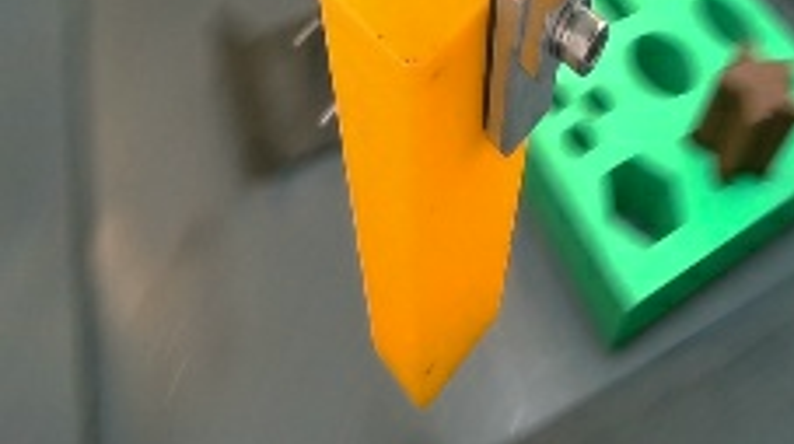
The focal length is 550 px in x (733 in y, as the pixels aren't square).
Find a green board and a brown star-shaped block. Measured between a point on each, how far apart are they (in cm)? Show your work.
Green board: pixel (641, 215), depth: about 40.0 cm
Brown star-shaped block: pixel (753, 110), depth: about 32.7 cm
Difference across the image: about 6.6 cm
Depth difference = 40.0 - 32.7 = 7.3 cm
Straight-line distance = sqrt(difference across the image^2 + depth difference^2) = sqrt(6.6^2 + 7.3^2) = 9.8 cm
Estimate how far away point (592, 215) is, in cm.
35.1
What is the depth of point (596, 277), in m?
0.351
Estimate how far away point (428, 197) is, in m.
0.144
